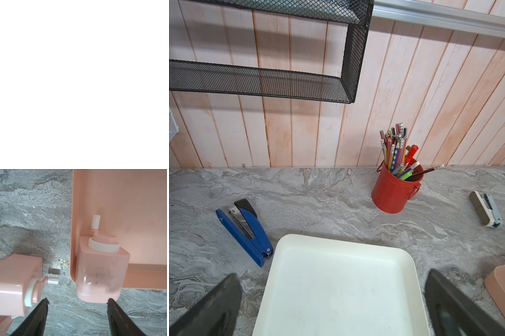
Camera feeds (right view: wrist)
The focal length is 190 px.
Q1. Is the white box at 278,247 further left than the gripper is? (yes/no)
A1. yes

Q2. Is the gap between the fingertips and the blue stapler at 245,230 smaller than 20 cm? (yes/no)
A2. no

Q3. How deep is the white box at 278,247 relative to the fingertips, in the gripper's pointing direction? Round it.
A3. The white box at 278,247: 19 cm.

